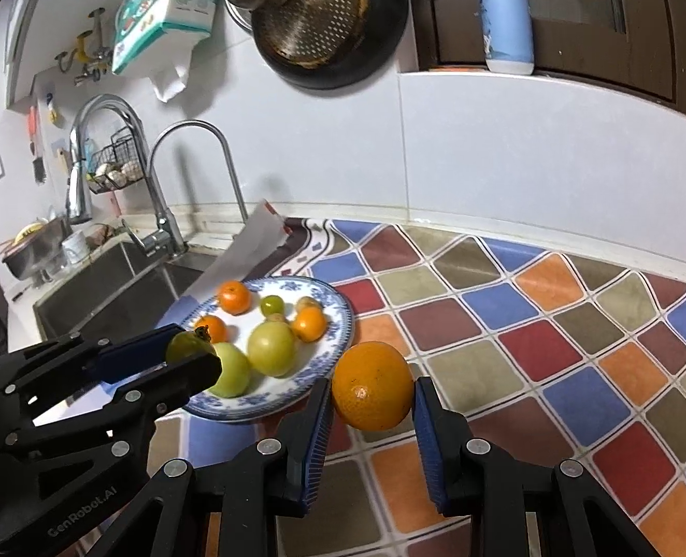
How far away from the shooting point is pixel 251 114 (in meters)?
0.467

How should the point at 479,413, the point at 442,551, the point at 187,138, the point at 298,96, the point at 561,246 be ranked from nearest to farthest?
the point at 442,551 < the point at 479,413 < the point at 561,246 < the point at 298,96 < the point at 187,138

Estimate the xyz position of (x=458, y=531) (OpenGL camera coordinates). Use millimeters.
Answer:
(70, -160, -146)

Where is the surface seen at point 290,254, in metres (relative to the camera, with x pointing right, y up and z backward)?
(-0.081, 0.037, -0.493)

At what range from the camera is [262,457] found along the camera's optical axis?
0.072m

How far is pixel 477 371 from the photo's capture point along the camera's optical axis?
0.837 ft

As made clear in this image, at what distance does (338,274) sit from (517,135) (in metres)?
0.288

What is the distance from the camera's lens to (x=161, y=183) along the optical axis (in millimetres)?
709

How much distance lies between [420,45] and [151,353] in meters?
0.458

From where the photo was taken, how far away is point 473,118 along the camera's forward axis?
0.316 meters

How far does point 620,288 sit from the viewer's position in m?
0.271

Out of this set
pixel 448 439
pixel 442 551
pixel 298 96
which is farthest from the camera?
pixel 298 96

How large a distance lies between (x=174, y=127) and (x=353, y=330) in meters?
0.357

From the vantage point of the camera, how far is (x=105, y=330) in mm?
451

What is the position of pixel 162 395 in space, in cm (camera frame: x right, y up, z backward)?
(-7.6, -4.6, -11.1)

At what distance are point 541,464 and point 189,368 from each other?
0.234m

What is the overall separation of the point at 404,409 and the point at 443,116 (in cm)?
34.6

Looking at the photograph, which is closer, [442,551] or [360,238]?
[442,551]

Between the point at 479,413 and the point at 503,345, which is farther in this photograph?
the point at 503,345

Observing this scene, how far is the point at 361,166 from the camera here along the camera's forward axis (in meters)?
0.429

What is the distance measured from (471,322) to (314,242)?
11.19 inches

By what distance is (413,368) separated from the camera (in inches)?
10.72

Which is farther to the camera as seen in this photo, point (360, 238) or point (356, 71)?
point (360, 238)
